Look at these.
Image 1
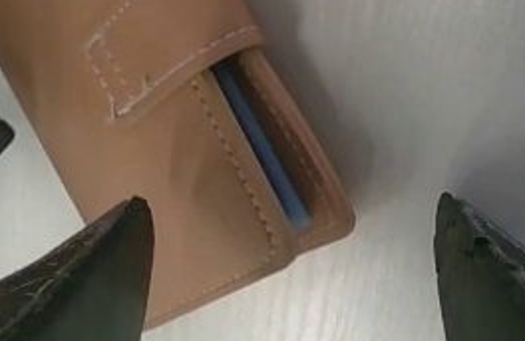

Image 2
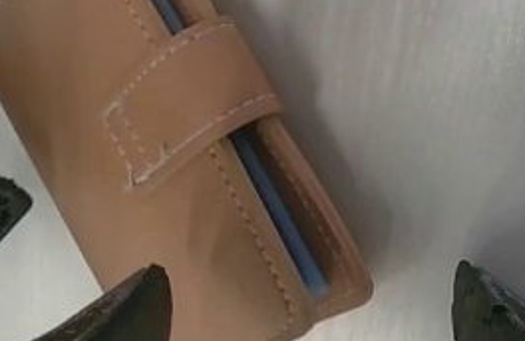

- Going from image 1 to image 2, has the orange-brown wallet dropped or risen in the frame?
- dropped
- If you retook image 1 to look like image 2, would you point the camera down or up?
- up
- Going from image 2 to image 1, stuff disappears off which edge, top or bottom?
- top
